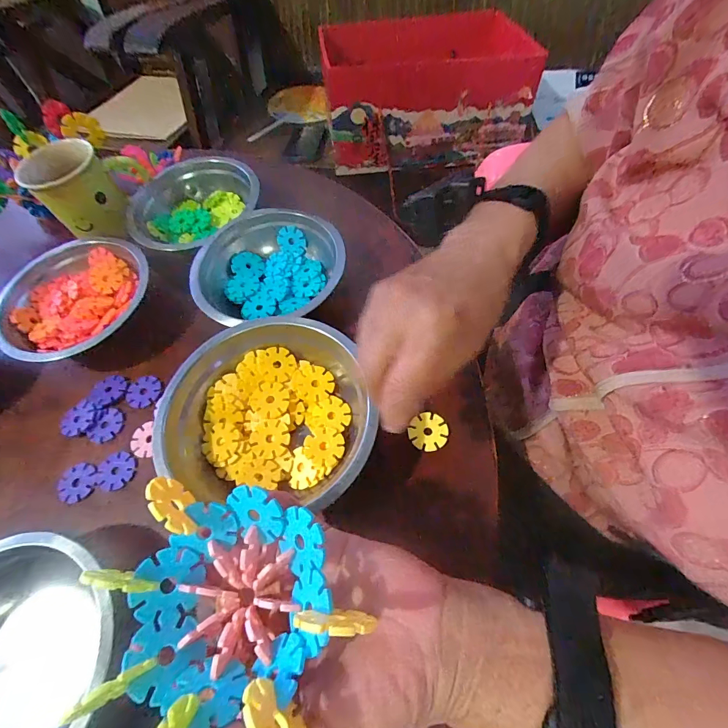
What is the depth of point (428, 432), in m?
0.305
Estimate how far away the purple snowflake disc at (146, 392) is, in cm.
35.3
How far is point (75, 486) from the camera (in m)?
0.314
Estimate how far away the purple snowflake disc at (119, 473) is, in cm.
31.4
